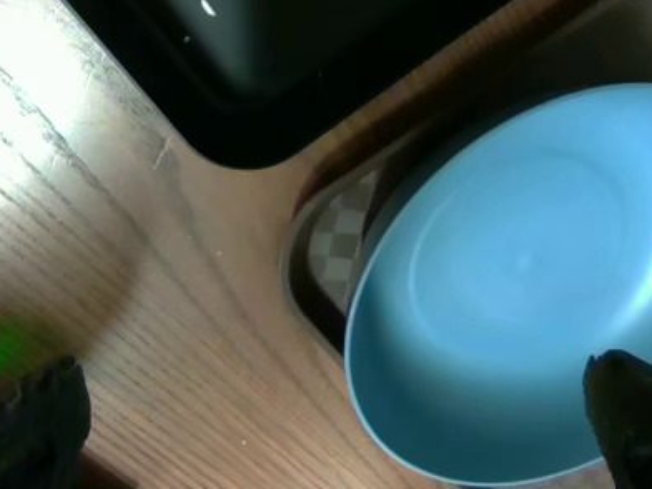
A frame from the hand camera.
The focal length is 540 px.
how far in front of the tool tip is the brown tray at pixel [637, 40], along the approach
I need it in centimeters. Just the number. 17.0
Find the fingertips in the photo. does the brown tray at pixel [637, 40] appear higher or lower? higher
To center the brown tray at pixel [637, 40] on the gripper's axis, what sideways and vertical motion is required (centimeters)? right 13.4, then up 2.8
